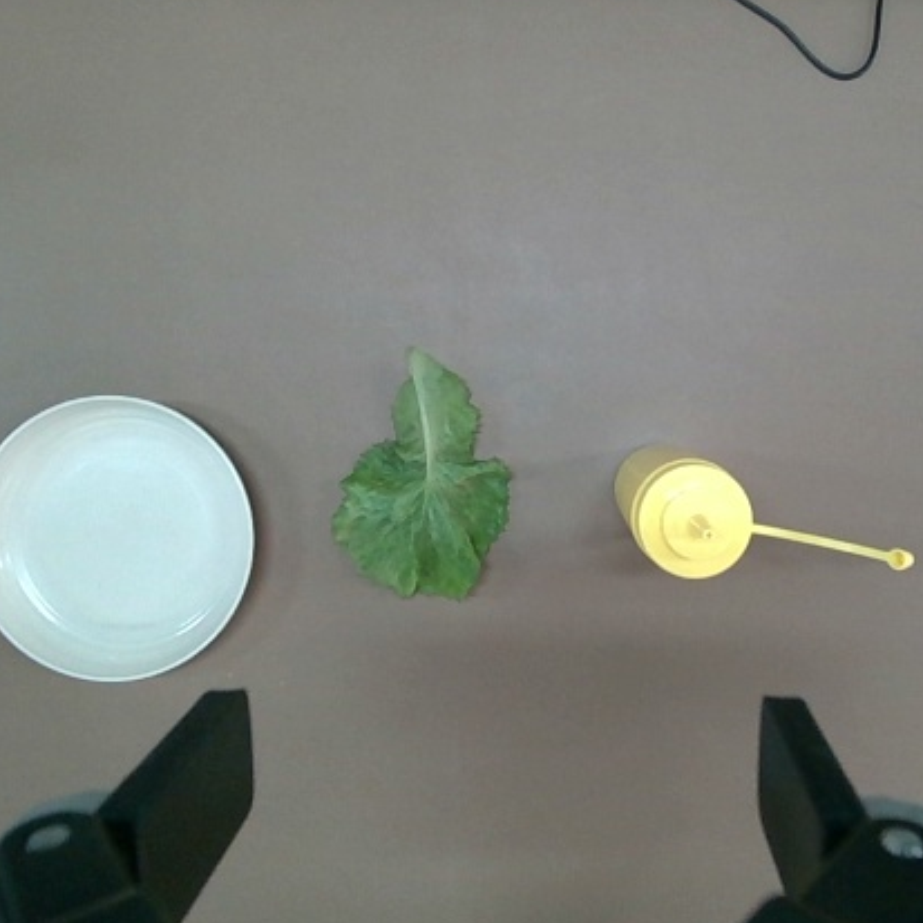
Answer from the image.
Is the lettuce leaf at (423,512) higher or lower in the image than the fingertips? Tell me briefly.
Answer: The lettuce leaf at (423,512) is higher in the image.
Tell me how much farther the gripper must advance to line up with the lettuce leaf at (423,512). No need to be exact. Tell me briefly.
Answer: Roughly 43 centimeters.
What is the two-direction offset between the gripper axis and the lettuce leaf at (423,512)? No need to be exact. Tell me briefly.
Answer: You'd move 9 centimeters left and 7 centimeters down.
